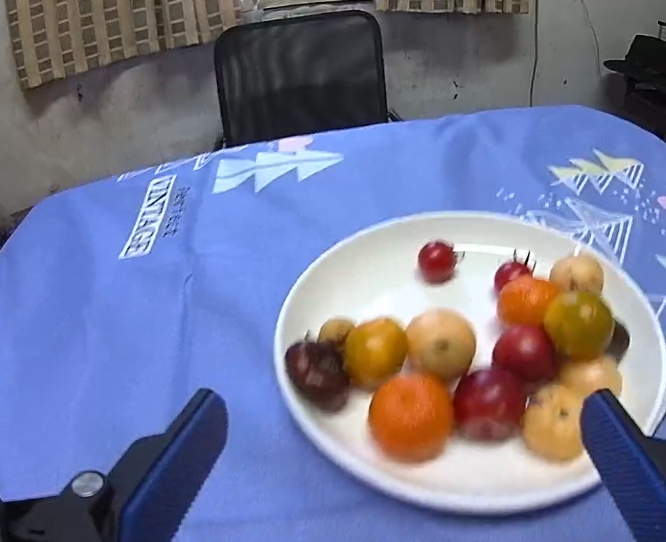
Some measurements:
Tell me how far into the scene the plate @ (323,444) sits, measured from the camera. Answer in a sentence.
The depth is 21.4 cm.
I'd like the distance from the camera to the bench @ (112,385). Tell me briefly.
Looks like 29.5 cm.
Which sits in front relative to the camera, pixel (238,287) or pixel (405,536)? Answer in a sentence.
I'd say pixel (405,536).
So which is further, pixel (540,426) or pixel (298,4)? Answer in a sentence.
The more distant is pixel (298,4).
